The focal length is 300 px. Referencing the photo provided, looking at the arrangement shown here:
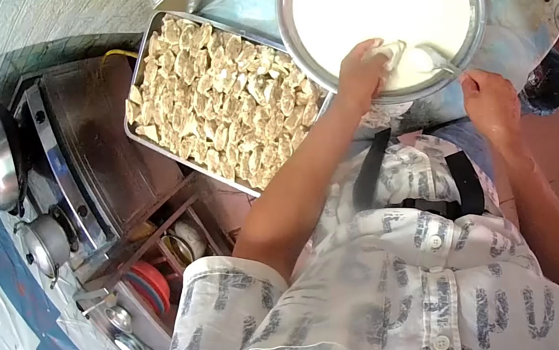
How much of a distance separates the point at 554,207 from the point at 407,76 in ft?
1.10

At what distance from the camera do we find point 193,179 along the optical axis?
1.62m

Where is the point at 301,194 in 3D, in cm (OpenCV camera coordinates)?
(2.8, 2.4, 37.1)

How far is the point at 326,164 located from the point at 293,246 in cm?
11.5

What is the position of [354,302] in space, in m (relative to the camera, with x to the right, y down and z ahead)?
(0.058, 0.103, 0.221)

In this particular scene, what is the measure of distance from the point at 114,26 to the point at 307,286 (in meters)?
1.03

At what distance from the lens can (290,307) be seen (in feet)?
0.73

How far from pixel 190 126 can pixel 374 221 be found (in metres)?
0.52

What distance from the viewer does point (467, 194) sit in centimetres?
28.8

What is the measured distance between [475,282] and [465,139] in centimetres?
40.5

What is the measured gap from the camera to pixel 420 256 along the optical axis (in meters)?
0.27

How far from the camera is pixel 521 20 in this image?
423 mm

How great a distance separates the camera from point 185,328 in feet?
0.85

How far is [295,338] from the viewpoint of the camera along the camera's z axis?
0.618ft

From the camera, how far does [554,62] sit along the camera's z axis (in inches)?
29.13

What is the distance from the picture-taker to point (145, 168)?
132.4cm

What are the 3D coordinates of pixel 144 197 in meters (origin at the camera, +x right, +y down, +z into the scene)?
(-0.602, 0.083, 1.217)
